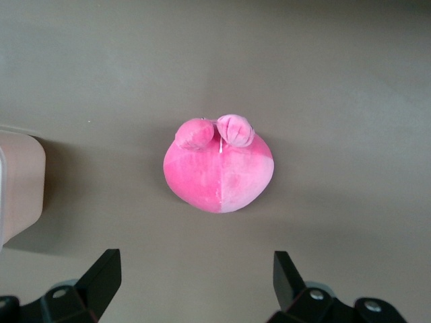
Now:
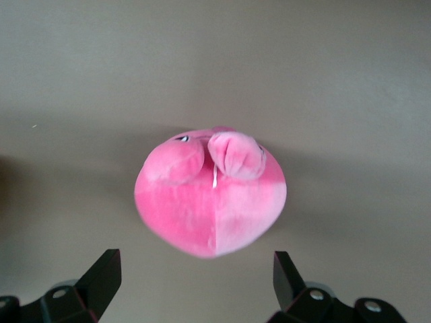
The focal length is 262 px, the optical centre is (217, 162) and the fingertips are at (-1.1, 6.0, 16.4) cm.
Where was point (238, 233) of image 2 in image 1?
[237, 189]
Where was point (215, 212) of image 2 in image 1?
[221, 169]
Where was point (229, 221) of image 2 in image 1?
[231, 177]
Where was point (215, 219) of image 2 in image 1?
[221, 175]
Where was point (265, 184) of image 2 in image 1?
[256, 155]
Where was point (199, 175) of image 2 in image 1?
[210, 145]
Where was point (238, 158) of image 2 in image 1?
[235, 129]
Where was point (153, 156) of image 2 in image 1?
[182, 128]
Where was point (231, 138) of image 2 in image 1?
[231, 117]
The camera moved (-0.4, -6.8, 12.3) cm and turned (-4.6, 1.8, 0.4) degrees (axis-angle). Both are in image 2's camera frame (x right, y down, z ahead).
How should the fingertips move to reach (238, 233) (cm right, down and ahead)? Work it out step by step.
In image 1: (237, 189)
Lens distortion: small
With the camera's turn undone = (237, 189) rotated by (4.6, -1.8, -0.4) degrees = (229, 168)
Shift in y = 168 - 233 = -65 px
Pixels from centre = 168 - 162 = 6 px
Depth = (focal length * move down - pixels from centre * move ahead) / shift = (262 * (-6.8) - 6 * 12.3) / (-65) = (-1781.6 - 73.8) / (-65) = -1855.4 / (-65) = 28.5 cm
Right of the camera = (x - centre x) * depth / focal length = (238 - 217) * 28.5 / 262 = 2.3 cm
Down from the camera = (y - centre y) * depth / focal length = (233 - 162) * 28.5 / 262 = 7.7 cm
From the fingertips = (right, down, depth) - fingertips = (2.3, 7.7, 28.5) - (-1.1, 6.0, 16.4) = (3.4, 1.7, 12.1) cm
Between the fingers? no
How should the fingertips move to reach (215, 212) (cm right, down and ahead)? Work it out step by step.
In image 1: (221, 169)
Lens distortion: small
With the camera's turn undone = (221, 169) rotated by (4.6, -1.8, -0.4) degrees = (213, 148)
Shift in y = 148 - 212 = -64 px
Pixels from centre = 148 - 162 = -14 px
Depth = (focal length * move down - pixels from centre * move ahead) / shift = (262 * (-6.8) - (-14) * 12.3) / (-64) = (-1781.6 - (-172.2)) / (-64) = -1609.4 / (-64) = 25.1 cm
Right of the camera = (x - centre x) * depth / focal length = (215 - 217) * 25.1 / 262 = -0.2 cm
Down from the camera = (y - centre y) * depth / focal length = (212 - 162) * 25.1 / 262 = 4.8 cm
From the fingertips = (right, down, depth) - fingertips = (-0.2, 4.8, 25.1) - (-1.1, 6.0, 16.4) = (0.9, -1.2, 8.7) cm
Between the fingers? no
